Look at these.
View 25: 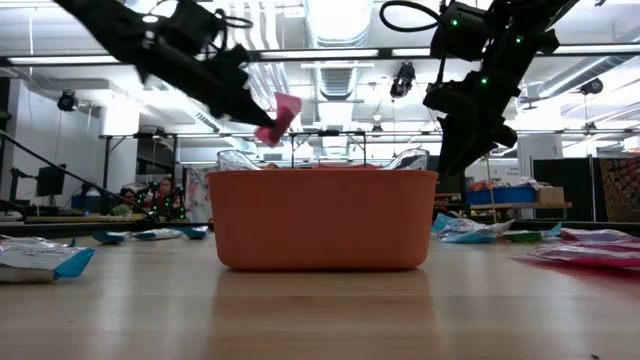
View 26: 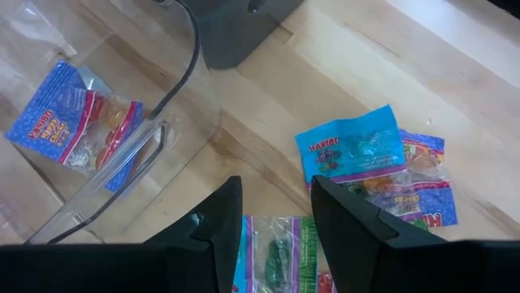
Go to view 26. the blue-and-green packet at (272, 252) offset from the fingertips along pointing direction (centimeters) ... 5.6
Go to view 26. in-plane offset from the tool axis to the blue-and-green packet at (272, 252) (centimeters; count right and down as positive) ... [-0.1, 8.4]
